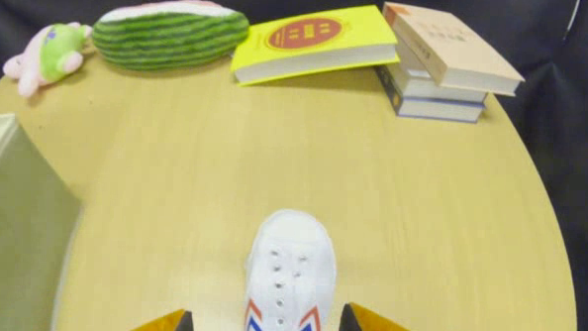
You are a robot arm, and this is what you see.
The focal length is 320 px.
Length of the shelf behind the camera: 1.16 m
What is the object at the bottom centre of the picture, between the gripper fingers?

A white lace-up shoe

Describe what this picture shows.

A light wood-coloured table with a white shoe near the gripper, some books and soft toys along the far edge, and a pale box-like object at the left.

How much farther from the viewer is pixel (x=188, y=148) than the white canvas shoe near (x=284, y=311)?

about 181 mm

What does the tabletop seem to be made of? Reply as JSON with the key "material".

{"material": "wood or wood laminate"}

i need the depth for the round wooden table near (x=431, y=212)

about 380 mm

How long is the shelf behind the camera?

The shelf behind the camera is 1.16 m long.

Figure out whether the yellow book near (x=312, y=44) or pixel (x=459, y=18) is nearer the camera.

the yellow book near (x=312, y=44)

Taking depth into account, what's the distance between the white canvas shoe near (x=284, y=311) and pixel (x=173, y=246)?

about 156 mm

